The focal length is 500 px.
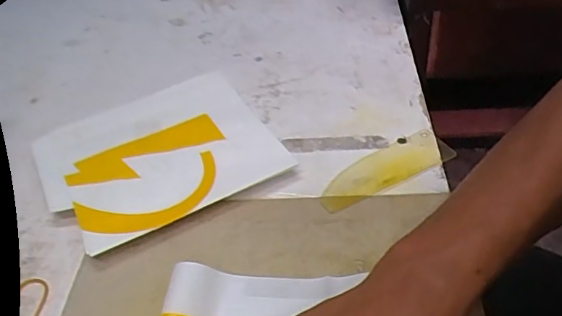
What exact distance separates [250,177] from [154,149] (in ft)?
0.32

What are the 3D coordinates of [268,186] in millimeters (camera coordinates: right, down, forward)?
(-10, 24, 415)

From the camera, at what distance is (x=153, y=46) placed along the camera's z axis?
24.61 inches

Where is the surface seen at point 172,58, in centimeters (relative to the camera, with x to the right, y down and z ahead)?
(-12.7, -11.6, 58.7)

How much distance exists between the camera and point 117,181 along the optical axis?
42.3 cm

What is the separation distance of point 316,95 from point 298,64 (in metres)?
0.07

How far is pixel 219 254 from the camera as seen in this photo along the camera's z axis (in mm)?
373

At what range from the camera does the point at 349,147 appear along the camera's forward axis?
44.8cm

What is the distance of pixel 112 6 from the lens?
74.9 centimetres

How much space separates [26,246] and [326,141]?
26.5cm

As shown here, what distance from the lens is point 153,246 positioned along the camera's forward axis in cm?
38.1

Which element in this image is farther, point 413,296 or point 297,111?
point 297,111

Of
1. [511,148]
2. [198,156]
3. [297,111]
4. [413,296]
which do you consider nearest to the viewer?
[413,296]

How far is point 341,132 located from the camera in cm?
46.0

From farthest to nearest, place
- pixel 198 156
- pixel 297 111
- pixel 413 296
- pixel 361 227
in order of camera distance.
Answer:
pixel 297 111 → pixel 198 156 → pixel 361 227 → pixel 413 296

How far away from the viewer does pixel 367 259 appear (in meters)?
0.35

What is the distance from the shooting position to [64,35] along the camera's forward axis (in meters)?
0.67

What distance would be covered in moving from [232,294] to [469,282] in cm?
15.4

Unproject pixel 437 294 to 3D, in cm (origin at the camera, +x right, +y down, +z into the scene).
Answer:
(8.0, 7.0, 25.9)

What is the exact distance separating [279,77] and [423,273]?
0.33 meters

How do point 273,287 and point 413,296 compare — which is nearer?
point 413,296

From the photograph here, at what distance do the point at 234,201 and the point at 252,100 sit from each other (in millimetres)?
143

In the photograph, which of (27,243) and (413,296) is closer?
(413,296)
